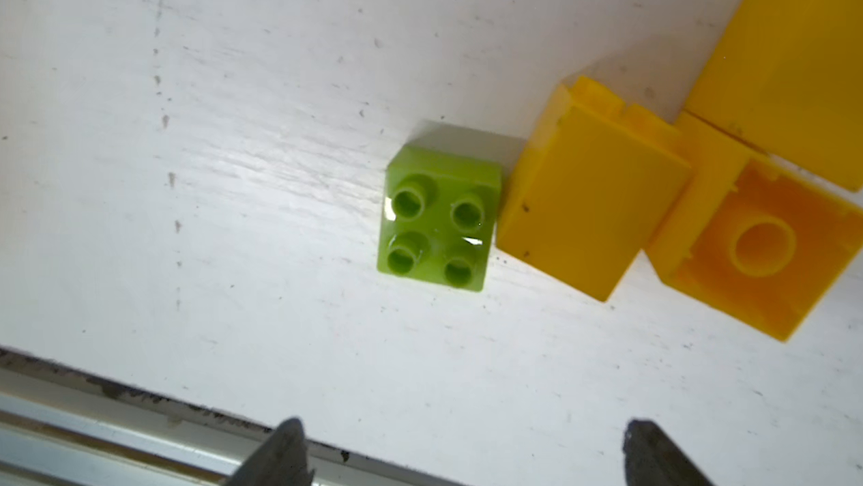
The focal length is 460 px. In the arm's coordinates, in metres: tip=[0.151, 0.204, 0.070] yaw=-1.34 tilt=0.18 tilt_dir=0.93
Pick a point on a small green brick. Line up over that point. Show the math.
Small green brick: at (441, 189)
Where the gripper would land: (476, 278)
Gap right in the image ≈ -0.009 m
Gap up in the image ≈ 0.036 m
Image right, in the arm's axes = (cos(yaw), sin(yaw)) = (cos(-1.34), sin(-1.34)) = (0.229, -0.973)
Image up, in the arm's axes = (-sin(yaw), cos(yaw)) = (0.973, 0.229)
Move = gap right × image right + gap up × image up = -0.009 × (0.229, -0.973) + 0.036 × (0.973, 0.229) = (0.033, 0.017) m
Goal = tip + move = (0.151, 0.204) + (0.033, 0.017) = (0.184, 0.221) m
Length of the move = √(0.033² + 0.017²) = 0.037 m
Lined up before moving (within 0.02 m)? 0.037 ≥ 0.02, so no
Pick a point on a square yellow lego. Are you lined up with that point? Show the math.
Square yellow lego: at (846, 35)
Where the gripper would land: (476, 278)
Gap right in the image ≈ 0.075 m
Gap up in the image ≈ 0.075 m
Image right, in the arm's axes = (cos(yaw), sin(yaw)) = (cos(-1.34), sin(-1.34)) = (0.229, -0.973)
Image up, in the arm's axes = (-sin(yaw), cos(yaw)) = (0.973, 0.229)
Move = gap right × image right + gap up × image up = 0.075 × (0.229, -0.973) + 0.075 × (0.973, 0.229) = (0.090, -0.056) m
Goal = tip + move = (0.151, 0.204) + (0.090, -0.056) = (0.241, 0.148) m
Length of the move = √(0.090² + (-0.056)²) = 0.106 m
Lined up (within 0.02 m)? 0.106 ≥ 0.02, so no
